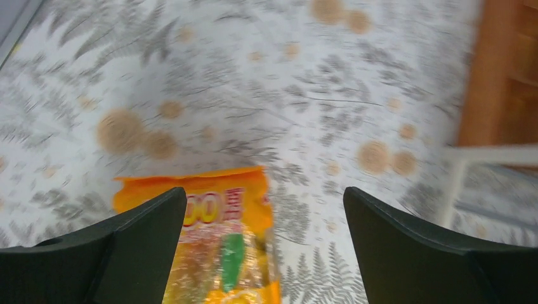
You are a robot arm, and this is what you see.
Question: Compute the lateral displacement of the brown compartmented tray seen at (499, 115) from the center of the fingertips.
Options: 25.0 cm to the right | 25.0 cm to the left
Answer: 25.0 cm to the right

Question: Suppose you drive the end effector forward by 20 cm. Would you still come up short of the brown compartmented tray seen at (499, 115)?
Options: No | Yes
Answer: No

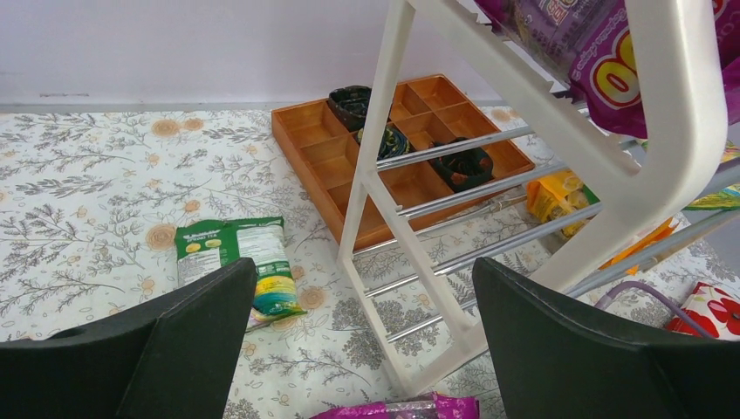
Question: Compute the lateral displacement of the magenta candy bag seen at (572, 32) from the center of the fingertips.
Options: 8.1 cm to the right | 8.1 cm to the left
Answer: 8.1 cm to the right

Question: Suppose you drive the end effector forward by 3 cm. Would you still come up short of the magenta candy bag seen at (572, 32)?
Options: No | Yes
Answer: Yes

